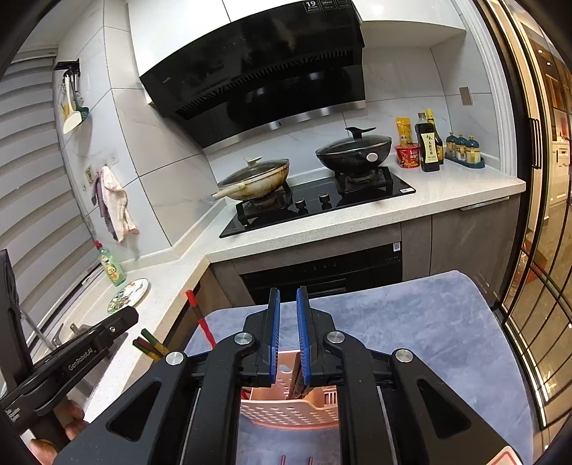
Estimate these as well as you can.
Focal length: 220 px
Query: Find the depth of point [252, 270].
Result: 31.1 in.
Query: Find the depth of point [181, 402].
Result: 1.9 in.
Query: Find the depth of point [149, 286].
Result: 26.5 in.
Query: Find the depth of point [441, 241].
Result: 25.9 in.
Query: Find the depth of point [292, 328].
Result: 17.4 in.
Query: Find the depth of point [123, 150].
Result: 23.5 in.
